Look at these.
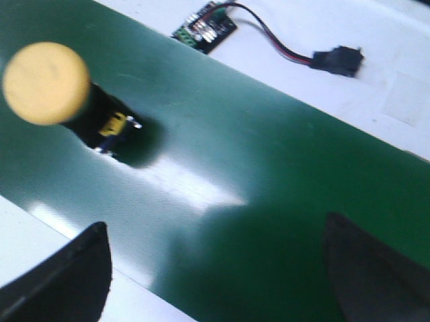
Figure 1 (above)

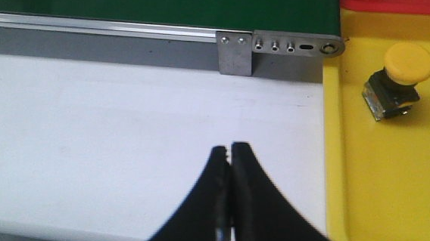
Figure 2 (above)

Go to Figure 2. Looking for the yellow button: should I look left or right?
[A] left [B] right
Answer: B
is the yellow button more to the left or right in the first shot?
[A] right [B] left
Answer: B
